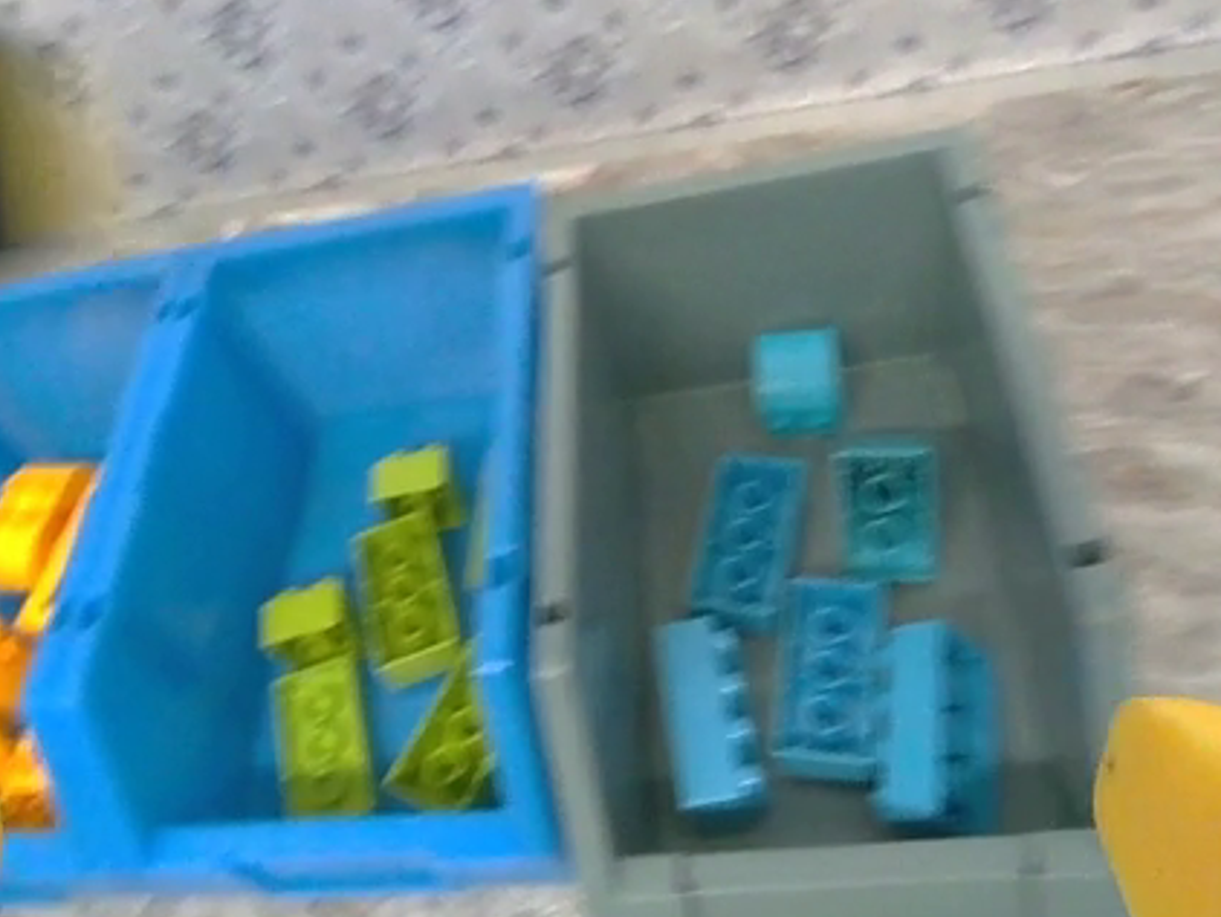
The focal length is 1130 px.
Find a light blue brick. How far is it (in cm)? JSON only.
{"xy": [828, 718], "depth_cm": 37.3}
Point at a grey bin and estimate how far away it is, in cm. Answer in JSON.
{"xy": [872, 241], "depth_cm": 42.5}
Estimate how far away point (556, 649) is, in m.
0.313
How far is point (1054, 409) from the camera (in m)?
0.316
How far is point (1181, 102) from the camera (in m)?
0.528
